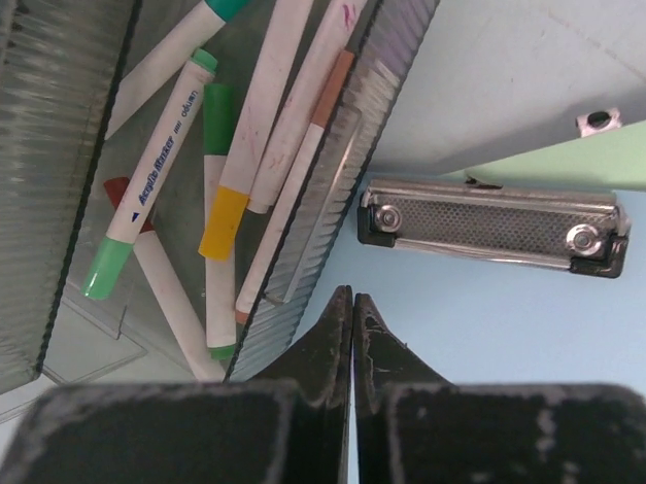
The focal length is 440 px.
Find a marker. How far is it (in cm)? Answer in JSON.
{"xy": [198, 72], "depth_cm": 18.9}
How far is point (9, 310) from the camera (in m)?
0.158
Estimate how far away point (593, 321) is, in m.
0.161
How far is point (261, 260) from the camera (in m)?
0.190
